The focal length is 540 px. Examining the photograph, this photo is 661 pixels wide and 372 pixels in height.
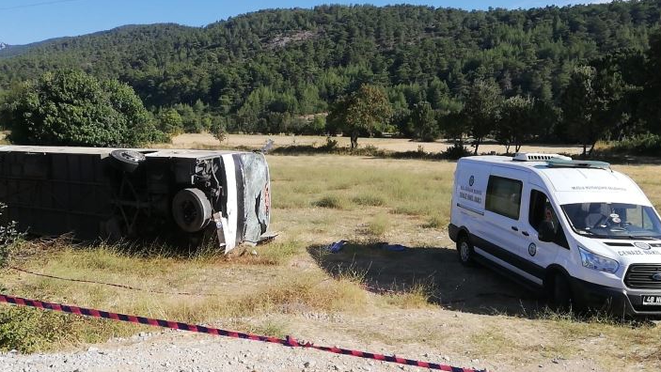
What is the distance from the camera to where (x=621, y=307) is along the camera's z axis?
283 inches

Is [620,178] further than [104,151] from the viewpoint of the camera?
No

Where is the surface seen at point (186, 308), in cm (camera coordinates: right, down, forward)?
(-189, 161, 700)

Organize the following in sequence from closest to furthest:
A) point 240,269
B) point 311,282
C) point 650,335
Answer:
point 650,335
point 311,282
point 240,269

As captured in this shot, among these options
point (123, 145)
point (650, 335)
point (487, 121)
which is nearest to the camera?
point (650, 335)

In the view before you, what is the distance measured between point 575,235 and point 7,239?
7421 mm

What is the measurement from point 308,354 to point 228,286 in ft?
14.2

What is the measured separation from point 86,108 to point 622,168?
108 ft

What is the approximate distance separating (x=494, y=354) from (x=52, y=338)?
468 centimetres

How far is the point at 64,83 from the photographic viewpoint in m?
33.2

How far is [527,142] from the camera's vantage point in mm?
60826

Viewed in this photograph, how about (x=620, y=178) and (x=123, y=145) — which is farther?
(x=123, y=145)

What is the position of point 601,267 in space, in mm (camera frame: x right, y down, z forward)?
(3642, 1096, 7364)

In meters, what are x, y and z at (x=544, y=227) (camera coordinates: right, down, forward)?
(3.25, 0.64, 8.27)

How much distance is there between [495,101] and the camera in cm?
4533

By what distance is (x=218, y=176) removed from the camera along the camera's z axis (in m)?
10.9

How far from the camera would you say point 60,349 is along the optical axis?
5.37 meters

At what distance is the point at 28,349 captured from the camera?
5224mm

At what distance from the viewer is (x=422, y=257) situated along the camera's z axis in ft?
39.6

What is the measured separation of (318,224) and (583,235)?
8.97m

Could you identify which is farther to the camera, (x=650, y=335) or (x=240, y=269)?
(x=240, y=269)

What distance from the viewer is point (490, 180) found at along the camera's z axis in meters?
10.3

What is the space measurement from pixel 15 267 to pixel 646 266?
9.60m
